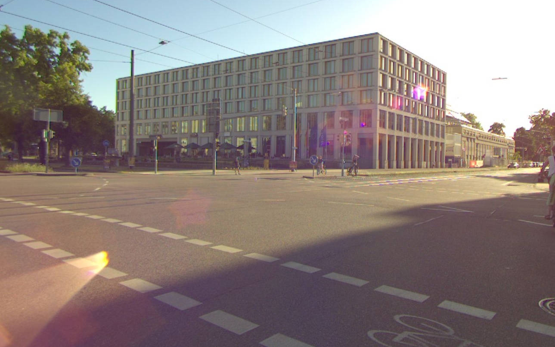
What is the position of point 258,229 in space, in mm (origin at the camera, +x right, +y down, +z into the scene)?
(-334, 996, 7963)

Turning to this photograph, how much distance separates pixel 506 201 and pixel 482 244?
808 centimetres

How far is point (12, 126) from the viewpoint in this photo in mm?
55775

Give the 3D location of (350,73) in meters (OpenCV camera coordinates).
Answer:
(13.47, -17.60, 76.53)

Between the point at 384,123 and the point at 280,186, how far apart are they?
62.3 m

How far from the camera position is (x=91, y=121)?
47.8m

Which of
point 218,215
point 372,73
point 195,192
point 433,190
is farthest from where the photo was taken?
point 372,73

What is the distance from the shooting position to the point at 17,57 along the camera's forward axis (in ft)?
160

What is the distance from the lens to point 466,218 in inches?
378

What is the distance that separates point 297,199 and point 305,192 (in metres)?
2.92

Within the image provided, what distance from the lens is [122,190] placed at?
15.4m

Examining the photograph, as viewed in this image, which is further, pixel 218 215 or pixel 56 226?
pixel 218 215

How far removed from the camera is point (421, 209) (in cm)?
1111

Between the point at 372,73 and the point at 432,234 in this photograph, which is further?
the point at 372,73

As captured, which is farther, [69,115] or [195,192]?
[69,115]

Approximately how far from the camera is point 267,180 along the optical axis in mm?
22230

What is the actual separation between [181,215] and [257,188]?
7855 millimetres

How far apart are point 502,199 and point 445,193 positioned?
243 cm

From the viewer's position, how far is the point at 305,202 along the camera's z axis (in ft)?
39.5

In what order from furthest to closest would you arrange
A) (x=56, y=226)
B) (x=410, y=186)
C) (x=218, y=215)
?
(x=410, y=186)
(x=218, y=215)
(x=56, y=226)

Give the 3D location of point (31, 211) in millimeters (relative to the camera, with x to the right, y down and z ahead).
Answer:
(-5578, 811, 9849)

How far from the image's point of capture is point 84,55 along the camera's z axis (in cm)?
5584

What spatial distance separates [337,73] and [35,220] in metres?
73.4
